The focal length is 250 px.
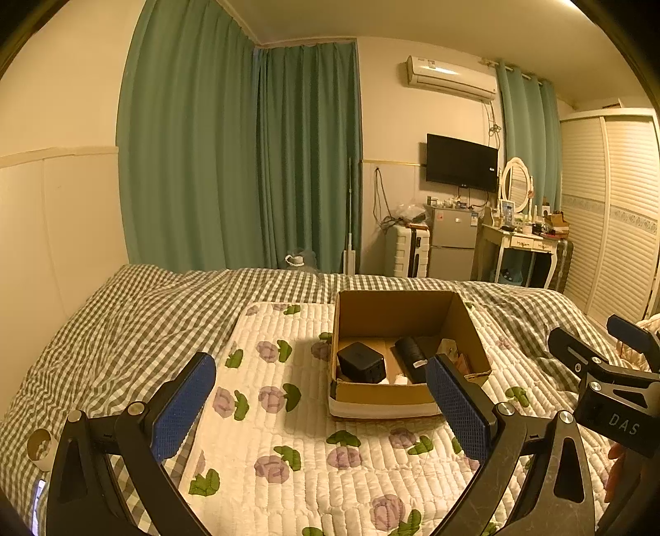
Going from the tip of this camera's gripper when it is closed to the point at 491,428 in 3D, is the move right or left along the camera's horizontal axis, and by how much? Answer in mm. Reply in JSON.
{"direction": "right", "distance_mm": 51}

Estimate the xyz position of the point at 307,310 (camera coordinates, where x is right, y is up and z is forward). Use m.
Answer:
(-0.028, -0.061, 0.547)

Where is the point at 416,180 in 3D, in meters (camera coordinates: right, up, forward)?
(0.831, 0.892, 1.983)

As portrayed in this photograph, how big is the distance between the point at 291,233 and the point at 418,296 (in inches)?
79.47

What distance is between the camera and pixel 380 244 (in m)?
2.243

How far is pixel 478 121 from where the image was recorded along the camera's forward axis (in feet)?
5.487

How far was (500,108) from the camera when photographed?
1.561m

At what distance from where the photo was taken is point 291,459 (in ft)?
0.862

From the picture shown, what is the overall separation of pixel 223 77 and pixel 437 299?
6.110 ft

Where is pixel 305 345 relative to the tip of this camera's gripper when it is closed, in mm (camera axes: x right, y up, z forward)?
(-28, -81, 326)

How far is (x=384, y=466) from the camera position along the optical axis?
25.8 cm

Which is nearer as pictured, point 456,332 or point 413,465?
point 413,465

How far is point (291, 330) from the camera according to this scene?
1.597 feet

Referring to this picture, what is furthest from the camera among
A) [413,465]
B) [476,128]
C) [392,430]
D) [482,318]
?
[476,128]

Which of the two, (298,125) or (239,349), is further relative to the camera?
(298,125)

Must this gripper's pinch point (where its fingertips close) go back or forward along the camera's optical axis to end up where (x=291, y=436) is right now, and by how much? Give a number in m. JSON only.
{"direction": "forward", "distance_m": 0.170}

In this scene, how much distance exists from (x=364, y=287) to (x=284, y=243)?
1.823 m

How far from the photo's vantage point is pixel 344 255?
235.0 centimetres

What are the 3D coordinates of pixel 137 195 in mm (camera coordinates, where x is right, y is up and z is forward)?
(-759, 360, 805)

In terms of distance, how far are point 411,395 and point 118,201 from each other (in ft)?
3.292

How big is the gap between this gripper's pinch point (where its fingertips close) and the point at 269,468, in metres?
0.222

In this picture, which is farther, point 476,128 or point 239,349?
point 476,128

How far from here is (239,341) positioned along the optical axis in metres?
0.418

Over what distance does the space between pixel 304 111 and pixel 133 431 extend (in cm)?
245.3

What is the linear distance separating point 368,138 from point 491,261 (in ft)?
5.118

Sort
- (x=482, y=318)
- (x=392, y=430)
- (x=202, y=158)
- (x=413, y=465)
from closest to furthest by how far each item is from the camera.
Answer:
(x=413, y=465) < (x=392, y=430) < (x=482, y=318) < (x=202, y=158)

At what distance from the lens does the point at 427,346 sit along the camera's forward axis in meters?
0.444
